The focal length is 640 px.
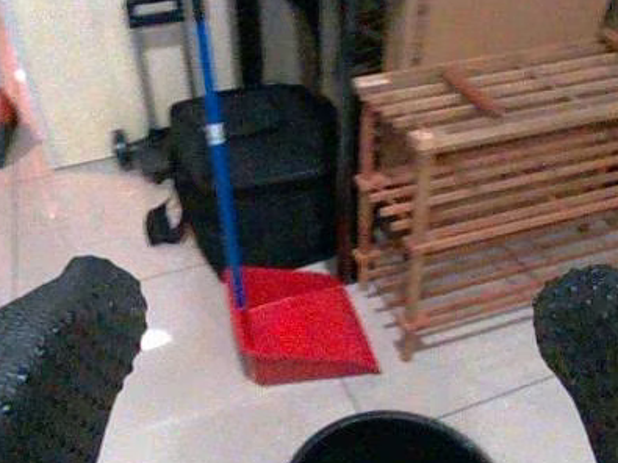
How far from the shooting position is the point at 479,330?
3.720ft

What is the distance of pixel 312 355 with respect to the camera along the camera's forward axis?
108.4 cm

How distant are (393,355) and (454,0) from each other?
605 mm

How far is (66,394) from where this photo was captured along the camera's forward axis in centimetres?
7.6

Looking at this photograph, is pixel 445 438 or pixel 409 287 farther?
pixel 409 287

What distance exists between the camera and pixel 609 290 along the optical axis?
0.294ft

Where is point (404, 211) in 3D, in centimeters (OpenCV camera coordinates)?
(15.5, -3.2, 102.2)

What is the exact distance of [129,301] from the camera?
0.095 metres

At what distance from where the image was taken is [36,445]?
6.9cm

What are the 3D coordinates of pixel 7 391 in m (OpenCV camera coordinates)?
(-0.031, 0.016, 0.064)

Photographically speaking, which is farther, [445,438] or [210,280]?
[210,280]

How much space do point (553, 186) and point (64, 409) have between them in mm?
1082

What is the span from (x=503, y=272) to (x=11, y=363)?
3.740 ft

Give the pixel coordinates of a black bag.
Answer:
(251, 165)

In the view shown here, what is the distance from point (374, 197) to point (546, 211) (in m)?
0.276

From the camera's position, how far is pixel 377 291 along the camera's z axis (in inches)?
47.80

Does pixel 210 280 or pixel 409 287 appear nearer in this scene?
pixel 409 287

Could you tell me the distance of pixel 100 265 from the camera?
9.6 centimetres
